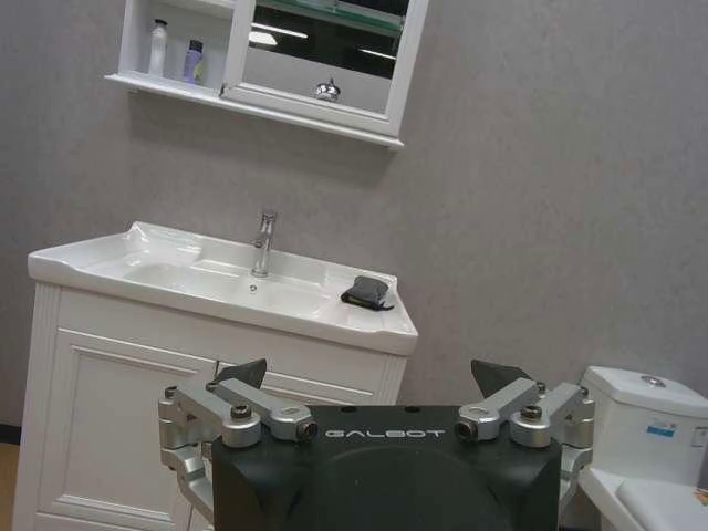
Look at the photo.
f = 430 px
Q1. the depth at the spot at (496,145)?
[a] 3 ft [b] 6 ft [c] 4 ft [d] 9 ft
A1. c

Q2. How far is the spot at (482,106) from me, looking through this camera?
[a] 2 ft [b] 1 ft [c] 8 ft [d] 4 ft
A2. d

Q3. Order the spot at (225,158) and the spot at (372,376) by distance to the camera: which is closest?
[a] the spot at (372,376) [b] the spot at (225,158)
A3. a

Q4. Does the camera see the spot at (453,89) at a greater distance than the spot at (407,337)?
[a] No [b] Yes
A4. b

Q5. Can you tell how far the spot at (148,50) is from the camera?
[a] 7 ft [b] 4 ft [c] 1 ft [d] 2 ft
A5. b

